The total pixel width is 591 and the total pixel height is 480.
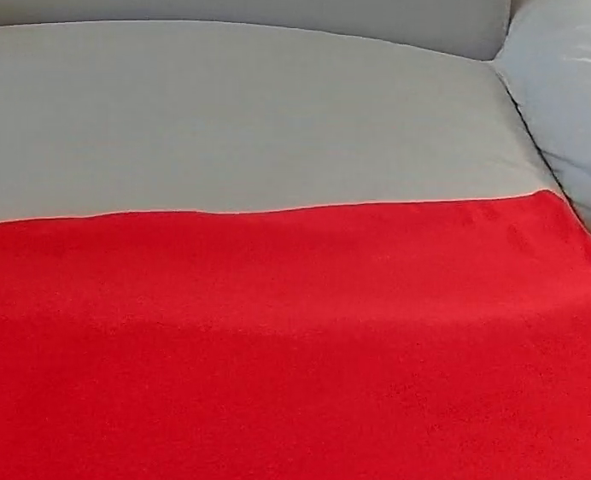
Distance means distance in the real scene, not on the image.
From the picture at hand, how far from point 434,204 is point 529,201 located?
0.247 feet

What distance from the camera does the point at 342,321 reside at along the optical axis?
265 mm

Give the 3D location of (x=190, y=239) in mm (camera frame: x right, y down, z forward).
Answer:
(-51, 0, 307)

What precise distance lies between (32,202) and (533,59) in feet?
1.609

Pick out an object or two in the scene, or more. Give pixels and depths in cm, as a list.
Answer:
- grey sofa seat [108,102]: 41.3 cm
- red garment [236,384]: 22.7 cm

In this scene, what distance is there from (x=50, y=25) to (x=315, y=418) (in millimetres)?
448

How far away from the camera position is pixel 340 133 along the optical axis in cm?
43.1

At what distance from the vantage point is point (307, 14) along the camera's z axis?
0.587 m

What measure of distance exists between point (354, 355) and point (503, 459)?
0.235 feet

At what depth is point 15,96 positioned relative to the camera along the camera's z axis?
408mm

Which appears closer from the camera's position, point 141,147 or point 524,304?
point 524,304

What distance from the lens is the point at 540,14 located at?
2.034 feet

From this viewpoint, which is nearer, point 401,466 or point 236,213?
point 401,466

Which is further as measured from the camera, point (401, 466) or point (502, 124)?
point (502, 124)

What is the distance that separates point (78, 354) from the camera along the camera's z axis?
0.219 m

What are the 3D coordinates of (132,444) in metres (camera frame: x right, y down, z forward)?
(-0.053, 0.067, 0.196)

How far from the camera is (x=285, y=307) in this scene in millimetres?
277

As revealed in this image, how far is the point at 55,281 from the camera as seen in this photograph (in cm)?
25.8
